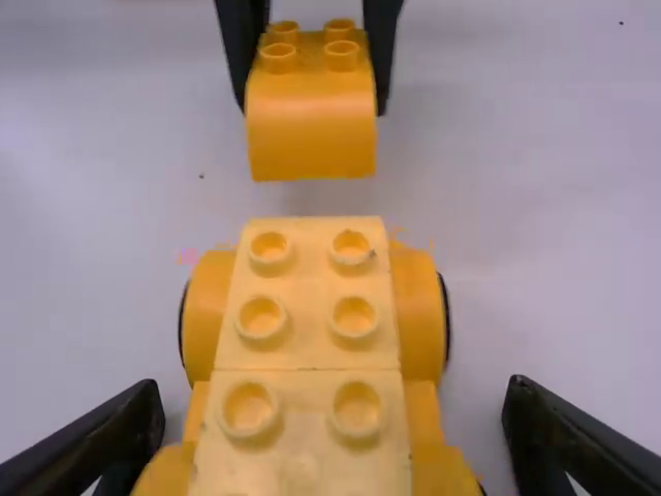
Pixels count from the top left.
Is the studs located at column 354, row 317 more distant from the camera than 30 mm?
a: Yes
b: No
a

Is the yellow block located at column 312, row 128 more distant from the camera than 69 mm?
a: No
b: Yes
b

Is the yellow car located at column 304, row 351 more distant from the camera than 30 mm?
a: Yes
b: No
a

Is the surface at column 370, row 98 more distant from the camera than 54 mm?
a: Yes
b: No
a

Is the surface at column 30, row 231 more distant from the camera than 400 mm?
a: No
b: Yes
a

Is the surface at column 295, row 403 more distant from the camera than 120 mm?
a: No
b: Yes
a

